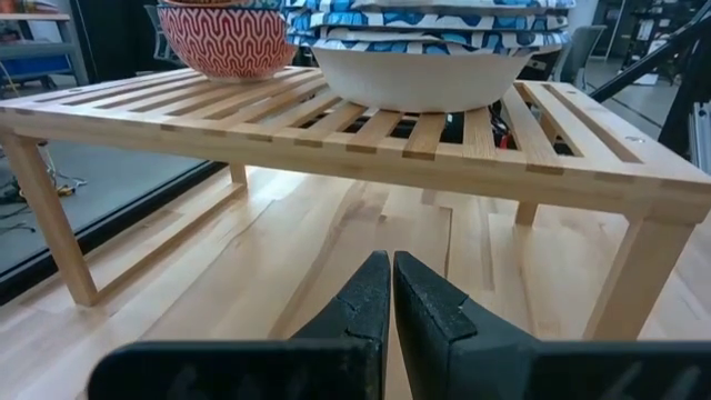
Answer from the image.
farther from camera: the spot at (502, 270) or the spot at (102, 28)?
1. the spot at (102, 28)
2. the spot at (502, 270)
1

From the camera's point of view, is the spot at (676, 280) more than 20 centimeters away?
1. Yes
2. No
1

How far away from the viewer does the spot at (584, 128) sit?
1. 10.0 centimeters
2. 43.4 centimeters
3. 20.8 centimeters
3

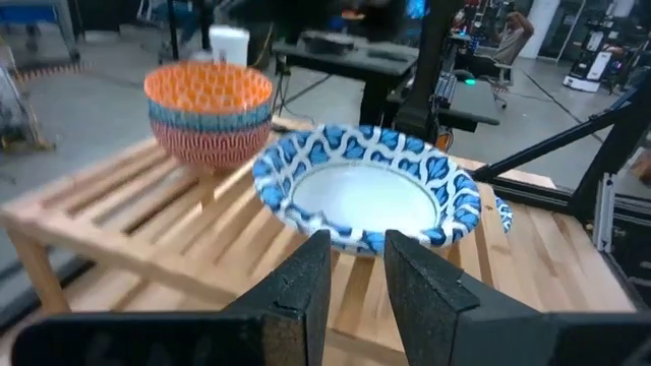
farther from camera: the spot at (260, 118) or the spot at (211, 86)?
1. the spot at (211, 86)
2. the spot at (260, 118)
1

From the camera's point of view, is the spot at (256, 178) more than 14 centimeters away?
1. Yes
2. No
1

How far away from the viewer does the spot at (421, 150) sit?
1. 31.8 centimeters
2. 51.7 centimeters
1

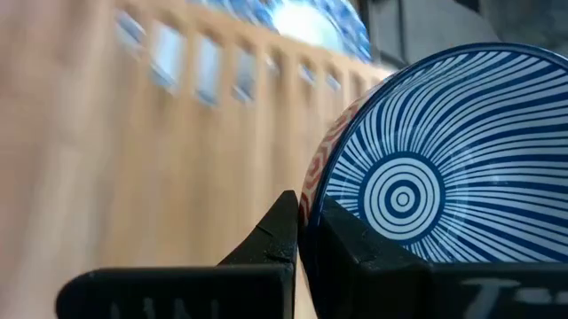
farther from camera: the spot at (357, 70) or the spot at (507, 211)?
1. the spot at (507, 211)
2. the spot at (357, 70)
2

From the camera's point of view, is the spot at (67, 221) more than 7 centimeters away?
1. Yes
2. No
1

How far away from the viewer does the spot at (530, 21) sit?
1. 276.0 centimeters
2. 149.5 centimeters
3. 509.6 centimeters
1

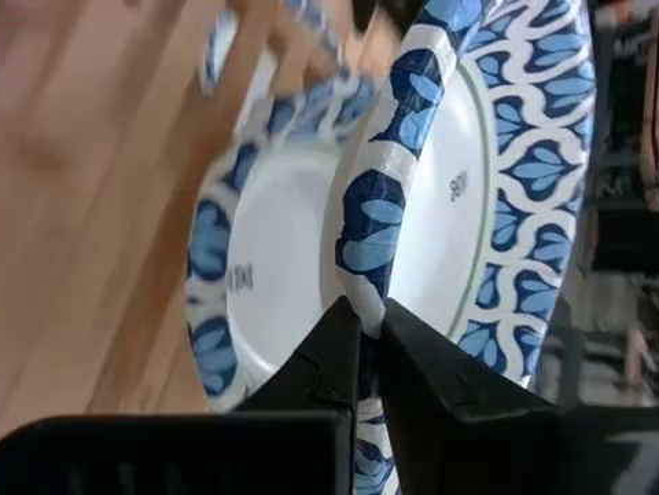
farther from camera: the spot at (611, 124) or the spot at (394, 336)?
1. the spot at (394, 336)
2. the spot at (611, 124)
2

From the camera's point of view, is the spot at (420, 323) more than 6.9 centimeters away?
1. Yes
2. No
1

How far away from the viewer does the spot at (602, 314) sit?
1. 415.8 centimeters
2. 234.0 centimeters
1

